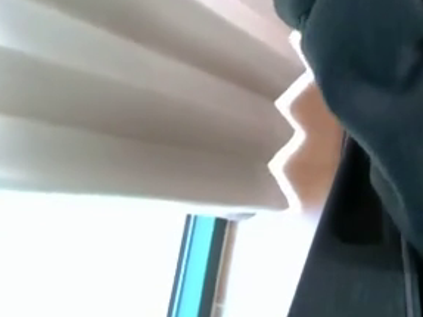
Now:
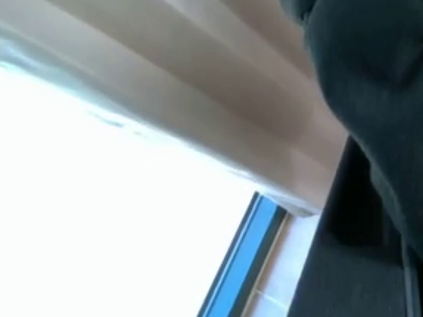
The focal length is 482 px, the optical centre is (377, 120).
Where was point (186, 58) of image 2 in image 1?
[50, 96]
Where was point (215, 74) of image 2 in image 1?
[94, 105]
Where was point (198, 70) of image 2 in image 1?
[69, 106]
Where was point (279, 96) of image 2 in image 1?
[180, 107]
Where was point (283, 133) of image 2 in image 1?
[197, 144]
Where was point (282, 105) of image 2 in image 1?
[186, 115]
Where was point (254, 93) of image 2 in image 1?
[148, 113]
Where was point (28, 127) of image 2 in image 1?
out of view
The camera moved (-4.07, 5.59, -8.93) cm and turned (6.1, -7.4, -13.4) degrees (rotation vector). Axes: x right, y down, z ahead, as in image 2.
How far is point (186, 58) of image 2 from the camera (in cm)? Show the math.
Same point in image 1: (50, 96)
Lens distortion: too large to triangulate
Depth by eye ≈ 89.5 cm
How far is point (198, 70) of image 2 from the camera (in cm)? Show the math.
Same point in image 1: (69, 106)
Lens distortion: small
Corrected for the turn = (69, 106) rotated by (-6.1, 7.4, 13.4) degrees = (156, 97)
Shift in x = 156 - 198 = -42 px
Pixels from centre = 156 - 377 = -221 px
Depth = (focal length · move right - pixels from centre · move ahead) / shift = (482 · (-4.07) - (-221) · (-8.93)) / (-42) = (-1961.74 - 1973.53) / (-42) = -3935.27 / (-42) = 93.7 cm
